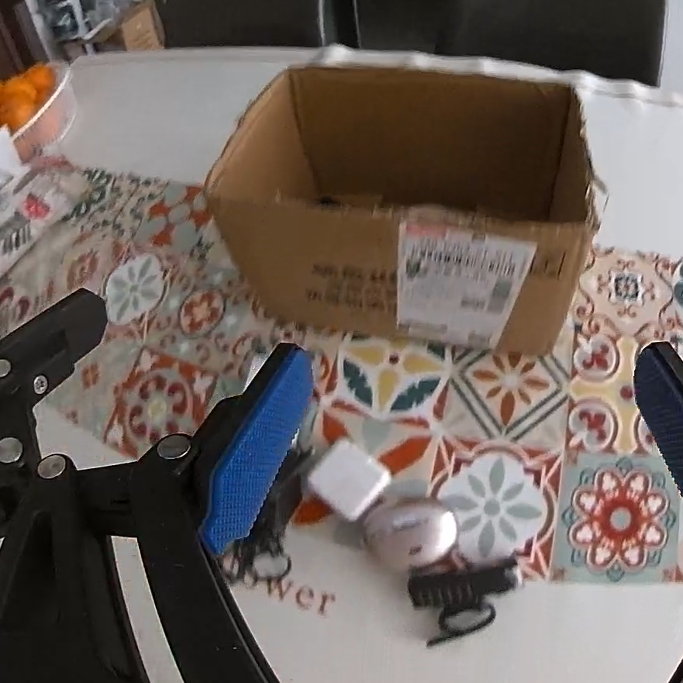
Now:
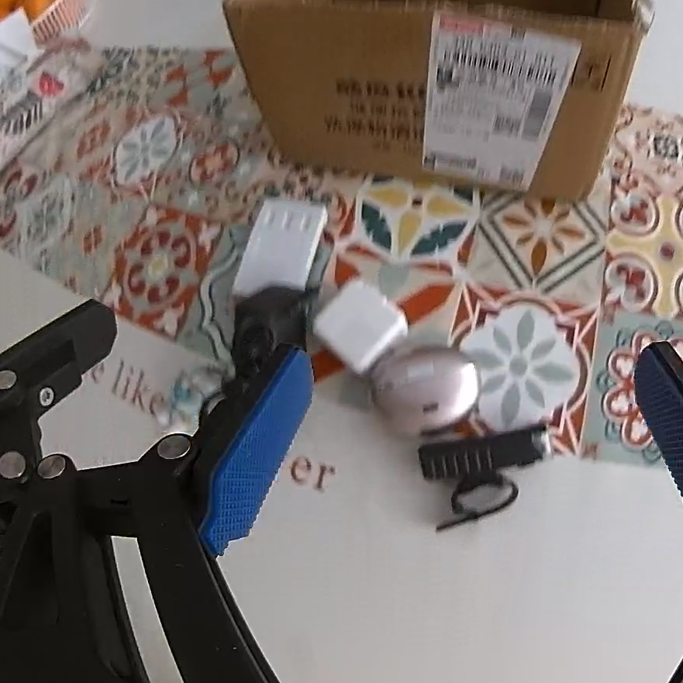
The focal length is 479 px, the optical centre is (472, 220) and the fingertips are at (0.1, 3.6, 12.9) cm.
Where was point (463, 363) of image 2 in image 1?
[443, 511]
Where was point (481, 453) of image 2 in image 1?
[461, 586]
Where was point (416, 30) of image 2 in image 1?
[385, 232]
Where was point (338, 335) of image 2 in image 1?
[330, 491]
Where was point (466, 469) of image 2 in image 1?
[449, 598]
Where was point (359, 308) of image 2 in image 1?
[347, 467]
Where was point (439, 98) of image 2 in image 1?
[409, 283]
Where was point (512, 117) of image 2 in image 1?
[476, 298]
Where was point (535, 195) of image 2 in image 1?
[502, 351]
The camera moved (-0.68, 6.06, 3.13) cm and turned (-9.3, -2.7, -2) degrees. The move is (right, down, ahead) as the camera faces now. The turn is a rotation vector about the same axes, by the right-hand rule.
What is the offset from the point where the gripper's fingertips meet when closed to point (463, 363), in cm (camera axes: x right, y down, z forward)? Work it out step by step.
In image 1: (443, 511)
Lens distortion: too large to triangulate
Depth ≈ 26.1 cm
Right of the camera ≈ -0.5 cm
Down from the camera ≈ 8.0 cm
From the fingertips = (right, down, depth) - fingertips = (-0.5, 8.0, 26.1) - (0.1, 3.6, 12.9) = (-0.6, 4.4, 13.2) cm
Would closing now pinch that exact spot? no
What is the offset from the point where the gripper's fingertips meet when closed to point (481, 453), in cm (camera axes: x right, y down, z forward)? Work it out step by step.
In image 1: (461, 586)
Lens distortion: too large to triangulate
Depth ≈ 23.3 cm
Right of the camera ≈ 0.5 cm
Down from the camera ≈ 12.4 cm
From the fingertips = (right, down, depth) - fingertips = (0.5, 12.4, 23.3) - (0.1, 3.6, 12.9) = (0.4, 8.8, 10.4) cm
Would closing now pinch that exact spot? no
